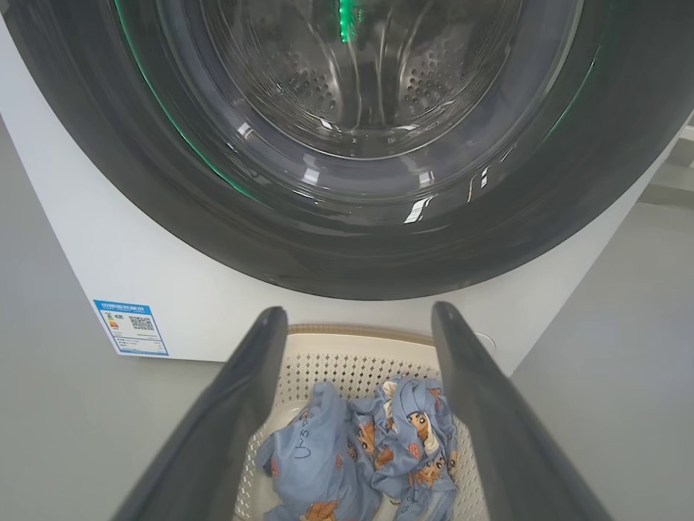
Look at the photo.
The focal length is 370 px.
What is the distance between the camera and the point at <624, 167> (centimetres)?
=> Close to 26.1 centimetres.
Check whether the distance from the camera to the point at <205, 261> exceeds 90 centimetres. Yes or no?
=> no
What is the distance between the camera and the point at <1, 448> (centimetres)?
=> Depth: 43.5 centimetres.
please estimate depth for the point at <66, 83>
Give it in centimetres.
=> I'd say 25.7 centimetres.
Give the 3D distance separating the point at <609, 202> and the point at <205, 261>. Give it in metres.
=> Somewhere around 0.380 metres.
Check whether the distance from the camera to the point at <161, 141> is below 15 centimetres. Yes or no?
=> no
